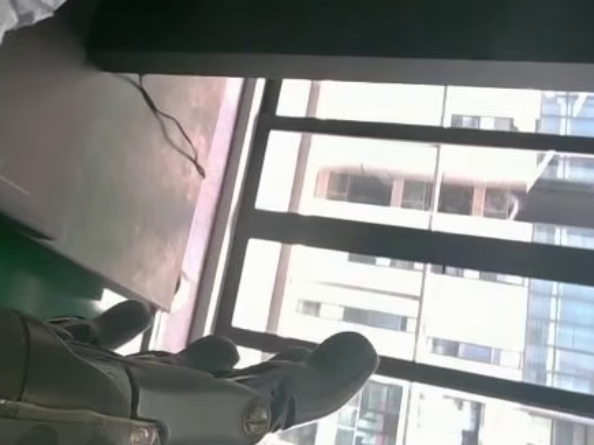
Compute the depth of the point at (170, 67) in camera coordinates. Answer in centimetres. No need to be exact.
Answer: 44 centimetres
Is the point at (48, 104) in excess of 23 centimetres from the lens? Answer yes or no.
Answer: yes
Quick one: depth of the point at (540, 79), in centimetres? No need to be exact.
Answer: 40 centimetres
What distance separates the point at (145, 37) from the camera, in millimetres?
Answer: 431 millimetres
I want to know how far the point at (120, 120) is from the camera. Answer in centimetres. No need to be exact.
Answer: 56 centimetres
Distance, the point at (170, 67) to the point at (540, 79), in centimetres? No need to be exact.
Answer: 26 centimetres
